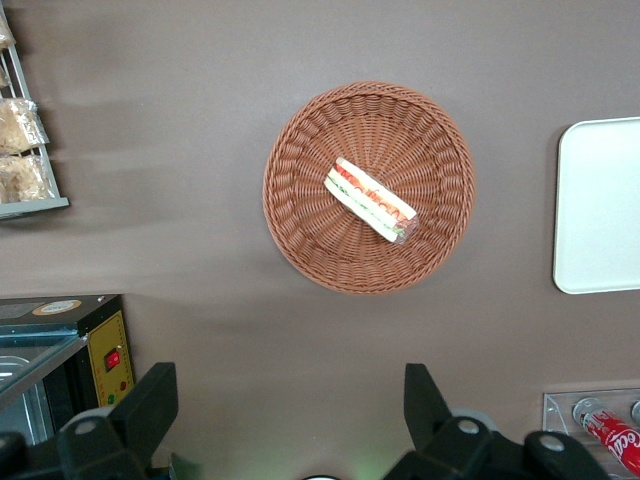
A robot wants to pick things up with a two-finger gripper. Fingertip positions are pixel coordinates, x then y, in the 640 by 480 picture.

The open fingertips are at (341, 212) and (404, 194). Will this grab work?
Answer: No

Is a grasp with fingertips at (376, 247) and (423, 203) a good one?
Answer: Yes

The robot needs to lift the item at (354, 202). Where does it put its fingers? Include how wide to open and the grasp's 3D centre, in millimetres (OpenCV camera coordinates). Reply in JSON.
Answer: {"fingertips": [[357, 227], [390, 180]], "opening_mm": 75, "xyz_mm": [68, -55, 517]}

